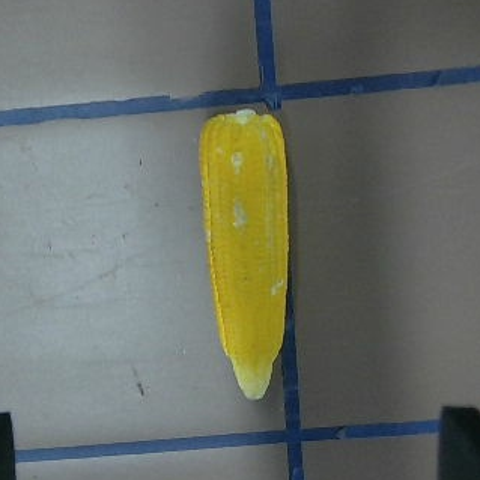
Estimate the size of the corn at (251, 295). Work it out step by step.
True size ≈ 18.0 cm
Opposite edges: (239, 112), (259, 397)
Apparent size = sqrt((259 - 239)^2 + (397 - 112)^2) = 286 px
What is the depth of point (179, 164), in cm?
44.3
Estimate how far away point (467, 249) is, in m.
0.451
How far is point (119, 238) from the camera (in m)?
0.454
